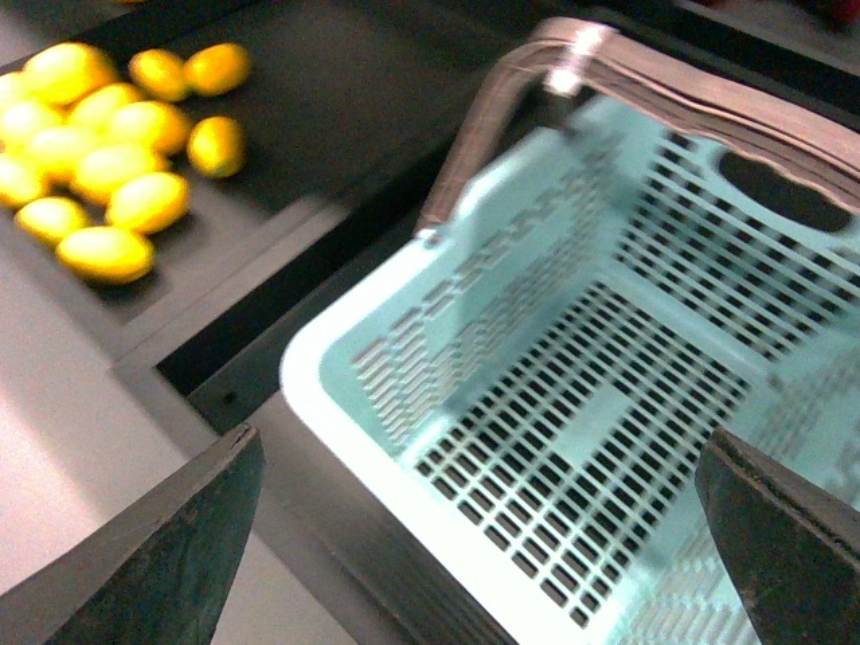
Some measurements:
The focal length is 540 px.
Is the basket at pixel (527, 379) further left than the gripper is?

No.

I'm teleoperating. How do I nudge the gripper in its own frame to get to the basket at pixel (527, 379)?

Right: 7.6 centimeters, down: 19.8 centimeters and forward: 29.7 centimeters.

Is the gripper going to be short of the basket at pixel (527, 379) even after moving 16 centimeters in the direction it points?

Yes.

